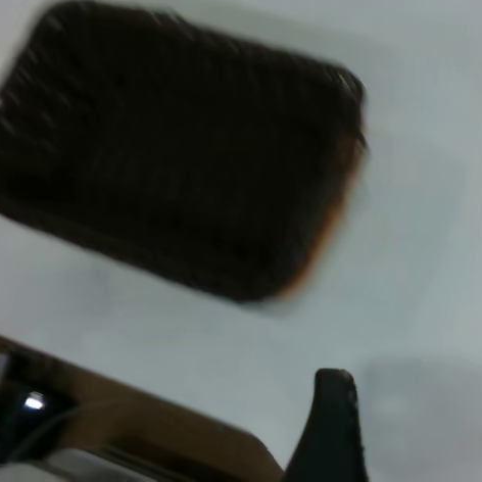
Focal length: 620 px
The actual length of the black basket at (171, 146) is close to 31.4 cm.
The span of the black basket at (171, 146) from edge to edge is 21.1 cm.
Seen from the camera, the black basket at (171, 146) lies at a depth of 60.6 cm.
